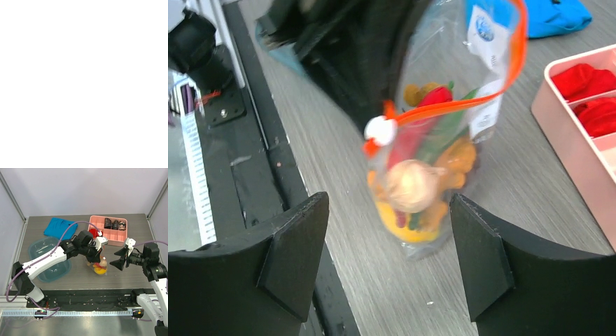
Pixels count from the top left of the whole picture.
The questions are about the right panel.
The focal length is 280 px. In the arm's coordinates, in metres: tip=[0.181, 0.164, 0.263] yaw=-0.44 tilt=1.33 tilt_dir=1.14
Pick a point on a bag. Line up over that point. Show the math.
Bag: pixel (444, 134)
Spot straight below the gripper: (400, 260)
Error right in the picture ≈ 0.041 m
Error up in the picture ≈ 0.070 m
Picture right, in the arm's axes = (cos(yaw), sin(yaw)) = (cos(-0.44), sin(-0.44)) = (0.905, -0.426)
Picture up, in the arm's axes = (-sin(yaw), cos(yaw)) = (0.426, 0.905)
Move = error right × picture right + error up × picture up = 0.041 × (0.905, -0.426) + 0.070 × (0.426, 0.905) = (0.067, 0.046) m
New position = tip + move = (0.181, 0.164) + (0.067, 0.046) = (0.248, 0.210) m
Distance to move = √(0.067² + 0.046²) = 0.081 m
Lined up already (within 0.02 m)? 0.081 ≥ 0.02, so no
